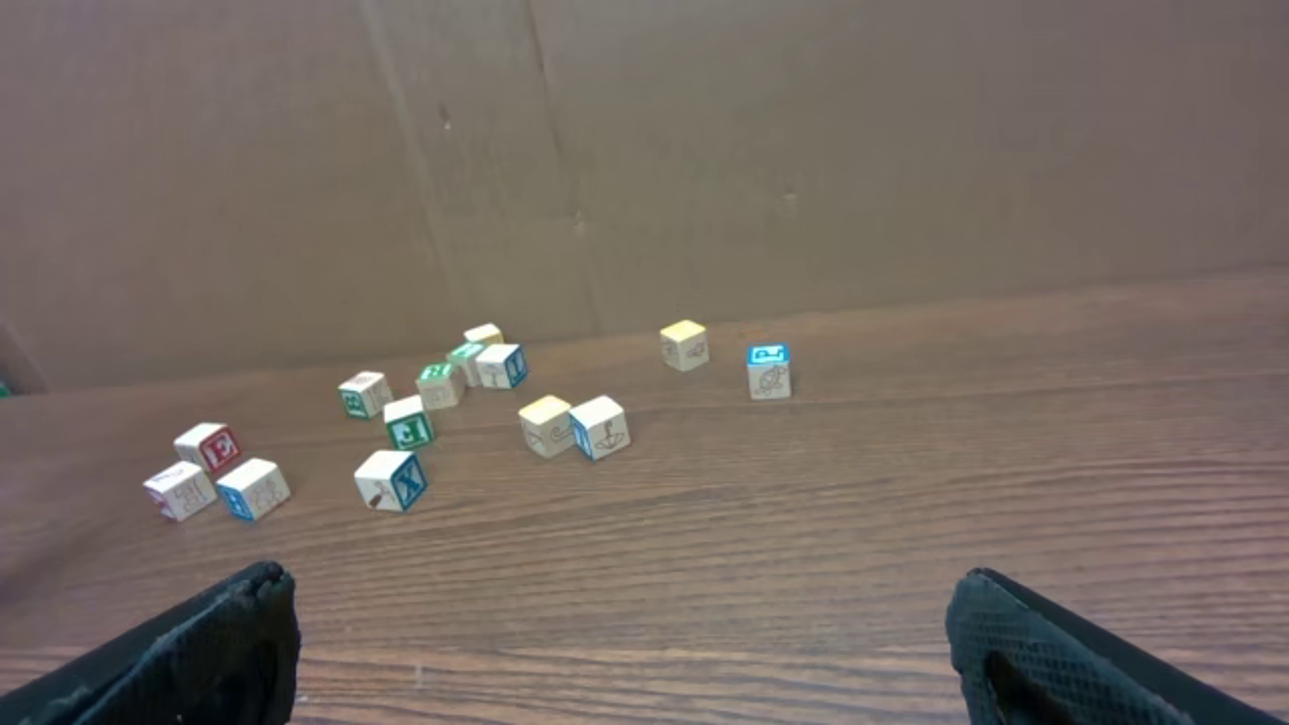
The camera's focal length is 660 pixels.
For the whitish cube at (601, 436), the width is 38 mm.
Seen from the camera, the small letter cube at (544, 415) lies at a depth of 466 mm.
